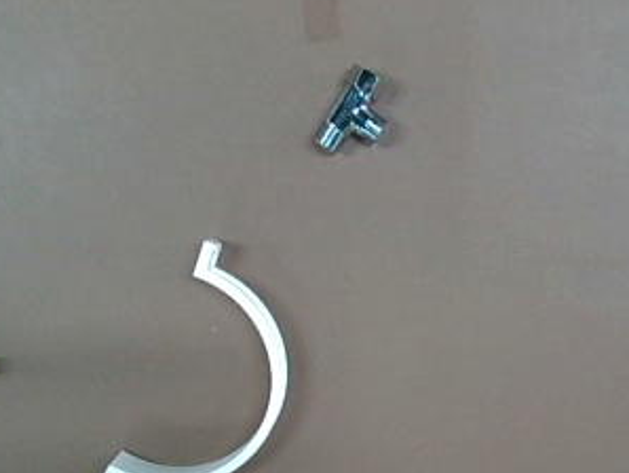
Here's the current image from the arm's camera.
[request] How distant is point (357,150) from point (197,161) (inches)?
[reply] 4.3in
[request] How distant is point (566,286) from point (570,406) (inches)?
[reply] 3.4in
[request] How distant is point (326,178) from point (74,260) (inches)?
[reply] 7.2in
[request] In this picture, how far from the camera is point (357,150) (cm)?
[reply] 56.4cm
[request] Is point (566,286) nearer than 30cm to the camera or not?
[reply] No
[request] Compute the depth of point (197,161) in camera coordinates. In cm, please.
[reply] 57.7cm
